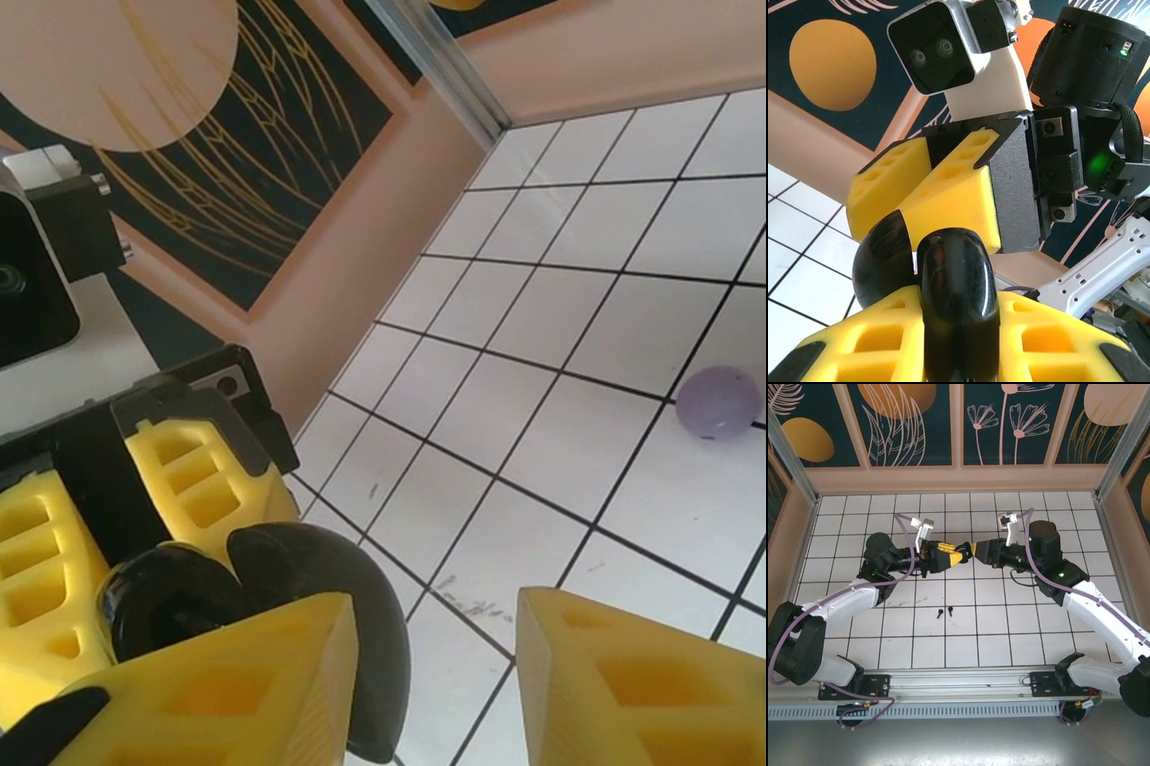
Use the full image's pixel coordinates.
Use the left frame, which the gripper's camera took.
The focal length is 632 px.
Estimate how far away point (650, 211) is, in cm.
54.2
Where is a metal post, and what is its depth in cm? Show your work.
Pixel: (445, 64)
Edge pixels: (425, 76), (460, 48)
Size in pixels = √((460 - 425)² + (76 - 48)²) = 45 px
Actual size ≈ 5.4 cm
Depth = focal length × actual size / size in pixels = 632 × 5.4 / 45 = 75.8 cm
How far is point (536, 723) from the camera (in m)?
0.078
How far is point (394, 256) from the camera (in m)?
0.821
